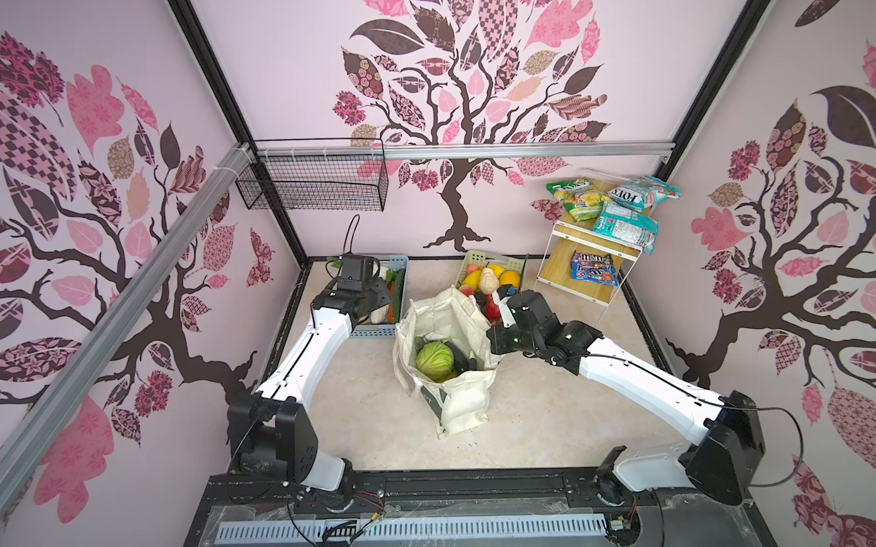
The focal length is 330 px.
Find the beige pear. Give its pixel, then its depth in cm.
(488, 281), 104.9 cm
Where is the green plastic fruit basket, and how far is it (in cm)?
(507, 261), 112.8 cm
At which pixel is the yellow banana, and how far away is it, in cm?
(472, 280), 109.6 cm
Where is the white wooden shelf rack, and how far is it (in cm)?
(578, 258), 98.3 cm
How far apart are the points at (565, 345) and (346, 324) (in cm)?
37.0
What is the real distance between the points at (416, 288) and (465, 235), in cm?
26.8
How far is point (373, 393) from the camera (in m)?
0.912
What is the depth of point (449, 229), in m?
1.188
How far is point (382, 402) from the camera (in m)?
0.899
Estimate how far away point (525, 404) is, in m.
0.891
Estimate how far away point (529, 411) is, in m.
0.879
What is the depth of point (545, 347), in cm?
57.9
